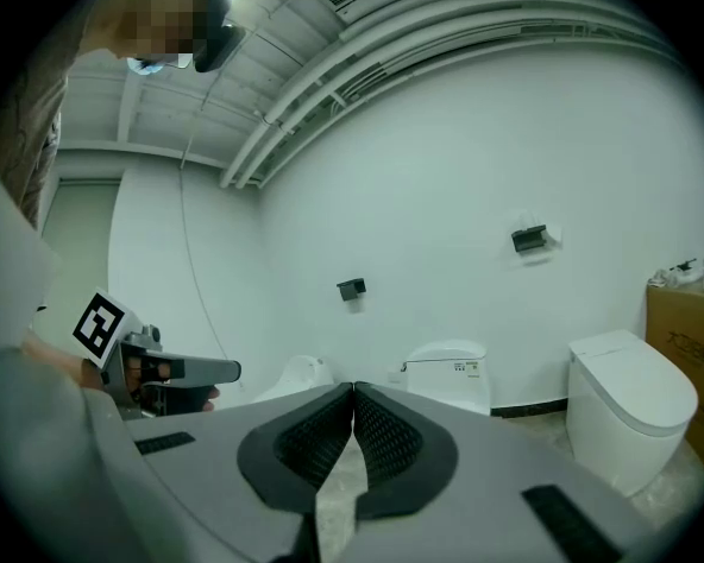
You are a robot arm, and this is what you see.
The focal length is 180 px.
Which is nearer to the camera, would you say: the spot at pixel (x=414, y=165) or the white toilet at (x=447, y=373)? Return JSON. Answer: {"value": "white toilet at (x=447, y=373)"}
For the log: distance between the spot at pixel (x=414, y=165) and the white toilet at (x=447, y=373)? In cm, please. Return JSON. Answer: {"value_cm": 123.7}
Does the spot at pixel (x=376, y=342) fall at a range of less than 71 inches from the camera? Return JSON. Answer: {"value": true}
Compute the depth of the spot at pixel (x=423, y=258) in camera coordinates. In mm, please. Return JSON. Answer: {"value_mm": 1049}
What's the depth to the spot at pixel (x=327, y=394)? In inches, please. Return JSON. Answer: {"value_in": 3.8}
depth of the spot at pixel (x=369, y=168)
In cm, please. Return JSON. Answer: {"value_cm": 123.1}
